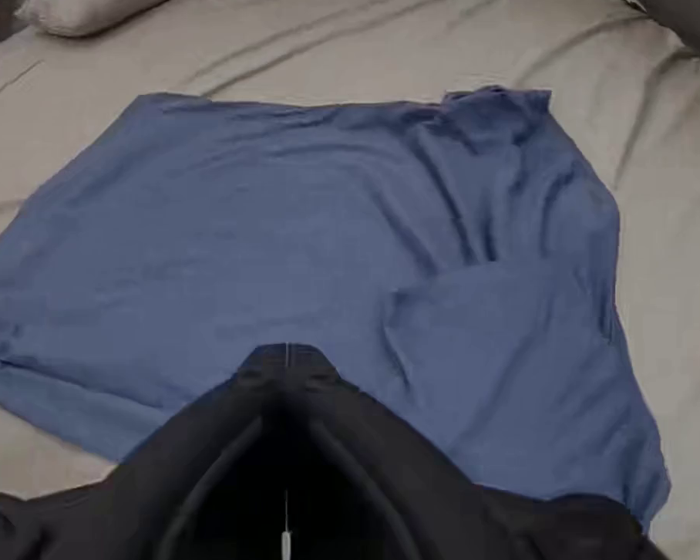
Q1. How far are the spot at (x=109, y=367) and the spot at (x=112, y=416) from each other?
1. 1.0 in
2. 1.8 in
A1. 2

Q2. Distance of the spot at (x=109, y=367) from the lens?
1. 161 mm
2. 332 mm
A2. 2

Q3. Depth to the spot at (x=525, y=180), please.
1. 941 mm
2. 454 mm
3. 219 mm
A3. 2

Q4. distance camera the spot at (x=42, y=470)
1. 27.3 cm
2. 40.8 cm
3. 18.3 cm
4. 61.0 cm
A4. 1

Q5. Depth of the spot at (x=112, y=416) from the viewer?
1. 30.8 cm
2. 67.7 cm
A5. 1

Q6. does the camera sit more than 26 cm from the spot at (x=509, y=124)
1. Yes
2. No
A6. 1

